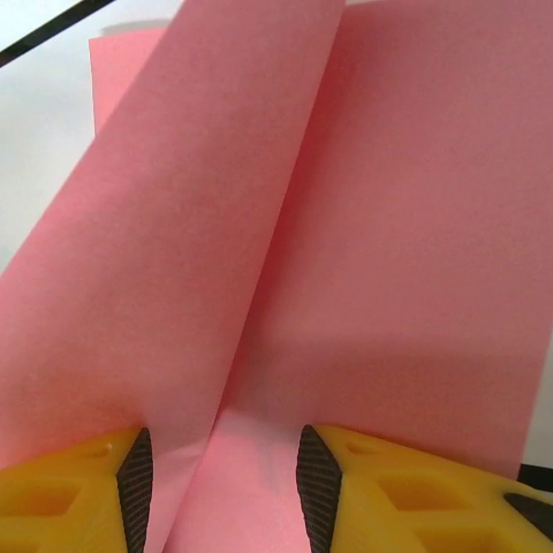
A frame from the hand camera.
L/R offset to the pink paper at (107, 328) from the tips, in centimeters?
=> Something like 2 cm left.
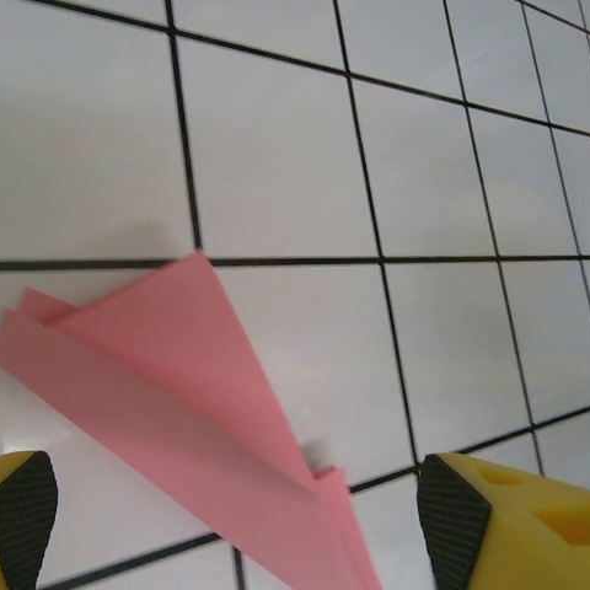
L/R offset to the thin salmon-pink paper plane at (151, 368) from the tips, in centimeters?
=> Something like 3 cm left.
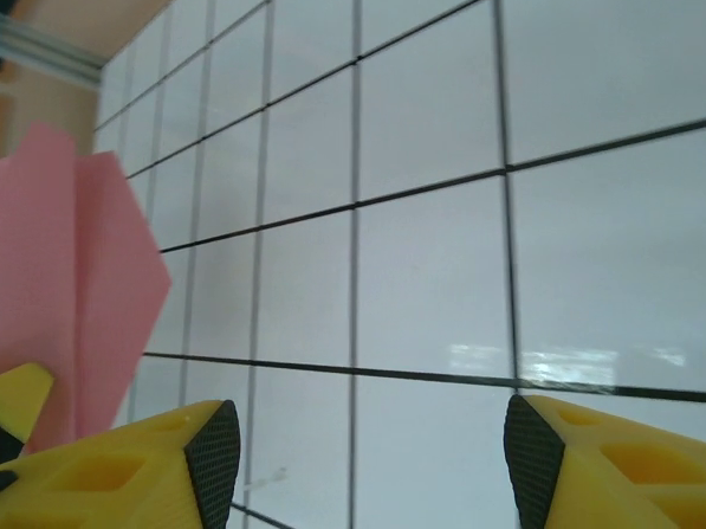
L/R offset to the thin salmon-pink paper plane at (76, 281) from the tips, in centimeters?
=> Something like 16 cm left.
